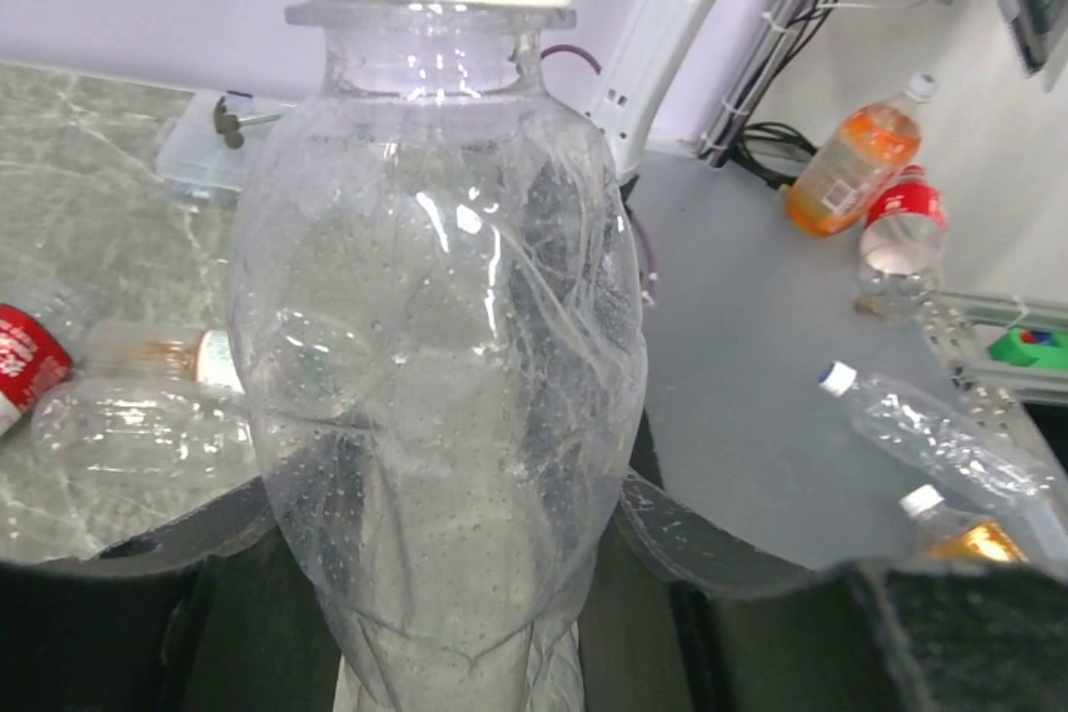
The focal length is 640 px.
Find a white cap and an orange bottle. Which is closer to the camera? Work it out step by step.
White cap: at (840, 374), depth ~ 62.5 cm
Orange bottle: at (865, 155), depth ~ 73.5 cm
Depths: 62.5 < 73.5
Closer: white cap
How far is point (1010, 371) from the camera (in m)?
0.742
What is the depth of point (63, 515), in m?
0.439
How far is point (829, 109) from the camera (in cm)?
100.1
